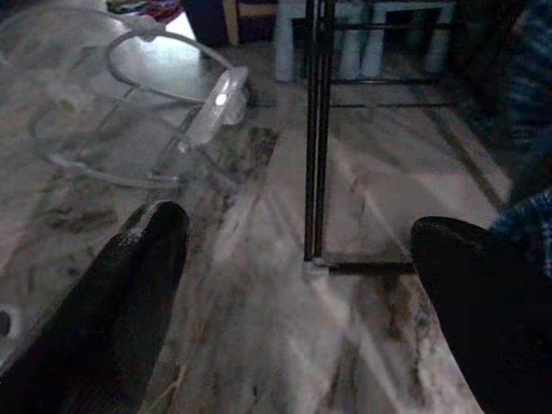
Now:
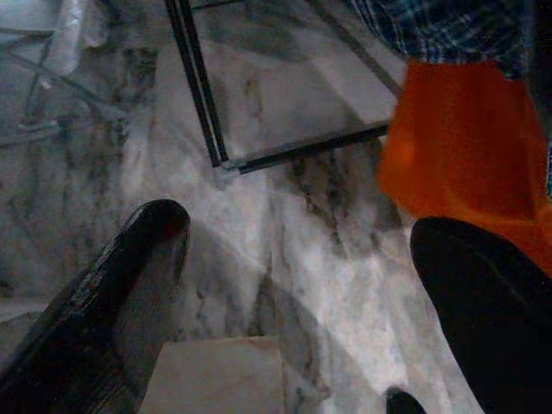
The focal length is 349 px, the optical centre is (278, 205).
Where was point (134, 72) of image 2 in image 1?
[253, 149]
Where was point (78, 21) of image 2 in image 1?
[224, 102]
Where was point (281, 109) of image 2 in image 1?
[383, 216]
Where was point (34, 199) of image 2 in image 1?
hidden
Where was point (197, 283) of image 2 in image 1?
[256, 376]
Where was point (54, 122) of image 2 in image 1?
[175, 178]
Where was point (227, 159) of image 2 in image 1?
[320, 255]
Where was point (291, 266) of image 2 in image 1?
[358, 392]
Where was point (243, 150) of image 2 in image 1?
[336, 249]
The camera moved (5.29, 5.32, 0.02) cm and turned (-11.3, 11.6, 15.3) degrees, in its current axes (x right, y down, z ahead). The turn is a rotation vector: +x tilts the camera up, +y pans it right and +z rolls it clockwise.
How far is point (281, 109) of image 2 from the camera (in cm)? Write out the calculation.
Same point in image 1: (383, 216)
Lens distortion: small
Corrected for the turn = (383, 216) rotated by (11.3, -11.6, -15.3) degrees = (301, 130)
Shift in y = 130 - 109 = 21 px
Pixels from centre = 130 - 205 = -75 px
Depth = (focal length × move down - pixels from centre × move ahead) / shift = (349 × 5.32 - (-75) × 0.02) / 21 = (1856.68 - (-1.5)) / 21 = 1858.18 / 21 = 88.5 cm
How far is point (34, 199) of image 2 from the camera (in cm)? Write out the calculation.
Same point in image 1: hidden, so can't triangulate
Depth ≈ 76.6 cm
